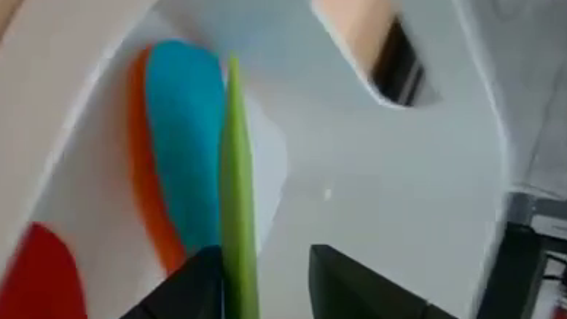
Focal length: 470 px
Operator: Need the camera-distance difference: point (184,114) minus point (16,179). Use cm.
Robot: Roughly 6.5 cm
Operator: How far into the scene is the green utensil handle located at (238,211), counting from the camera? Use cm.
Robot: Roughly 10.2 cm
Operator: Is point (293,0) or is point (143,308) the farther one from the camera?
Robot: Point (293,0)
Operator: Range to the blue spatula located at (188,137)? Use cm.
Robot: Roughly 13.2 cm
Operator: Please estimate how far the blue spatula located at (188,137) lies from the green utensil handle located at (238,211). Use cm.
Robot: Roughly 3.9 cm
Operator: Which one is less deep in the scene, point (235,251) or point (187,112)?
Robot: Point (235,251)
